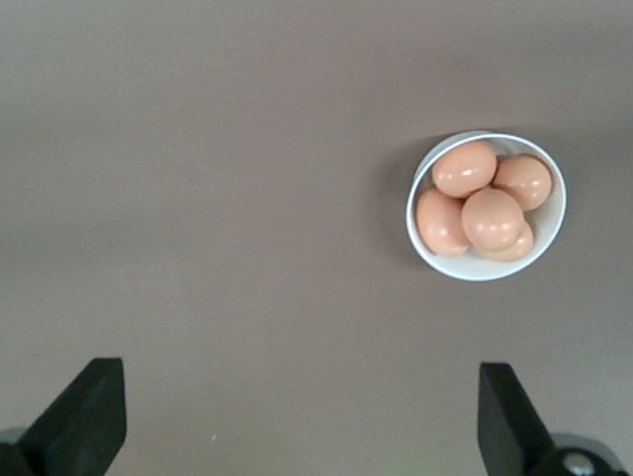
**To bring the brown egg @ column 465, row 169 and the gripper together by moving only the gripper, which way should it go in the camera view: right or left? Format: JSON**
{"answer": "right"}

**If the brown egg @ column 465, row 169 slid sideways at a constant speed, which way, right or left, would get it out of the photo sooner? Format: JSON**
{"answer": "right"}

